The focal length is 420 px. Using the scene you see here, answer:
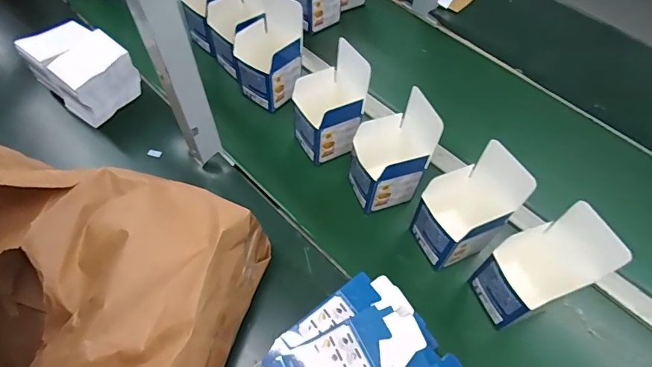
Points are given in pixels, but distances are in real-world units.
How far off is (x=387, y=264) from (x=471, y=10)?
60.6cm

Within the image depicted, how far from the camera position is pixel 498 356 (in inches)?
23.21

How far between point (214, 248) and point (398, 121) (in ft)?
1.05

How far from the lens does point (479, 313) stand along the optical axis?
602 millimetres

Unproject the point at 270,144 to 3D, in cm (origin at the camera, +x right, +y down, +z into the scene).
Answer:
(-9.7, -6.8, 72.5)

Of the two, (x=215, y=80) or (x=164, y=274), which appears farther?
(x=215, y=80)

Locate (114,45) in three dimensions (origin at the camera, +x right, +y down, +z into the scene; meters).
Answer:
(-0.337, -0.219, 0.663)

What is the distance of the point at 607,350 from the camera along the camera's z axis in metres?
0.56

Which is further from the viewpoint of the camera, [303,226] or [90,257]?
[303,226]

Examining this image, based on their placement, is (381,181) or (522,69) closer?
(381,181)

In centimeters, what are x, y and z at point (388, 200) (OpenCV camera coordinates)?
(9.6, 2.6, 64.1)

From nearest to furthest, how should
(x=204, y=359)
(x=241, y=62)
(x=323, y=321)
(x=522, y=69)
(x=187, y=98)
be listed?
(x=204, y=359)
(x=323, y=321)
(x=187, y=98)
(x=241, y=62)
(x=522, y=69)

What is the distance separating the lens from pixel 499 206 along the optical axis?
0.55 meters

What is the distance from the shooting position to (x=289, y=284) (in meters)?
0.59

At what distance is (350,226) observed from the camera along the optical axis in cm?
63.7

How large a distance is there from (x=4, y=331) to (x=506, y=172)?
81.8 centimetres

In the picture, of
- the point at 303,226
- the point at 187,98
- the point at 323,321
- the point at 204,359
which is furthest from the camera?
the point at 303,226

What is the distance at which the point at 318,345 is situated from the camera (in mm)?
490

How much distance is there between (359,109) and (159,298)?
379mm

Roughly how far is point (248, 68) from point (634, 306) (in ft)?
2.25

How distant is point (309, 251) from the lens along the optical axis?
0.61 metres

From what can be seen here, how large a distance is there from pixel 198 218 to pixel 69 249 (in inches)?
5.93

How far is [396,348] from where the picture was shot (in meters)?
0.49
